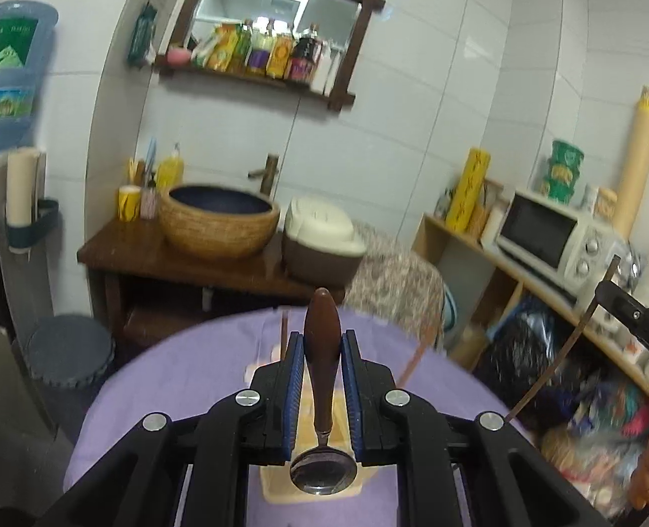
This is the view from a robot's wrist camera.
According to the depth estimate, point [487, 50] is 106 cm from the camera.
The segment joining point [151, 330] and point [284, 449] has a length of 96 cm.
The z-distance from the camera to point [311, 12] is 88 cm.
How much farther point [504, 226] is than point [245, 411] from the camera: 95 cm.
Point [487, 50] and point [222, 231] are 146 cm apart.
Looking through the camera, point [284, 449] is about 6 cm away.
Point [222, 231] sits 76 cm from the camera.
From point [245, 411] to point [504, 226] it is 120 cm.
